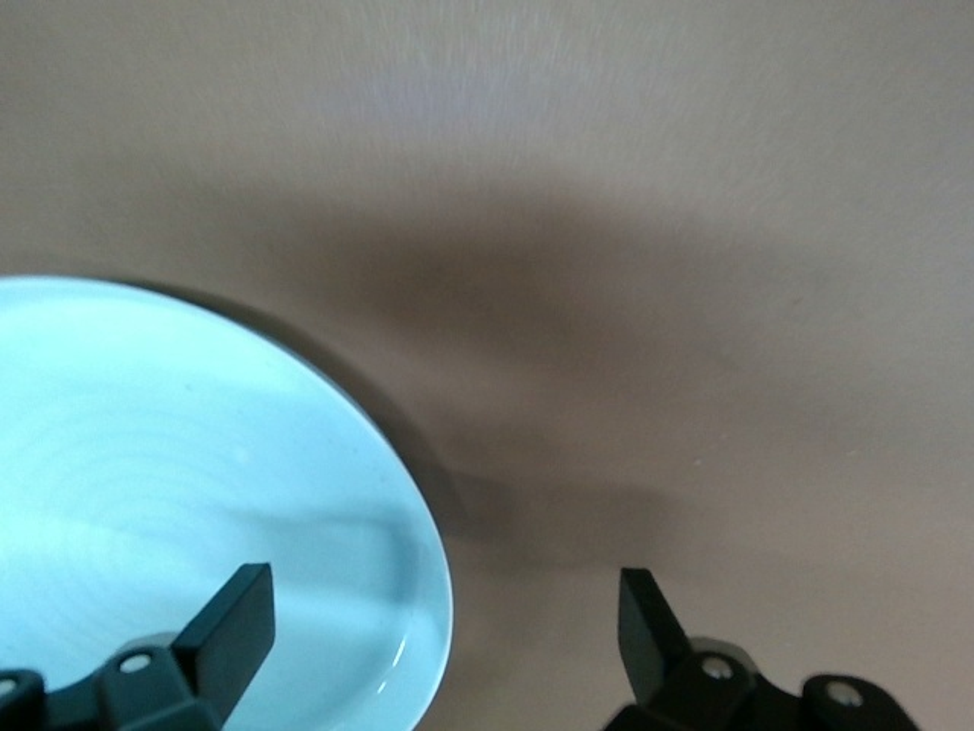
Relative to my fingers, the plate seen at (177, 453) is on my left.
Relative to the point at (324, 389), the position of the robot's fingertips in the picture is lower.
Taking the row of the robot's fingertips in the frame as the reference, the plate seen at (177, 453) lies above it.
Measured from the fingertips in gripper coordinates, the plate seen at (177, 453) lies 79 mm left, 35 mm up and 9 mm forward.
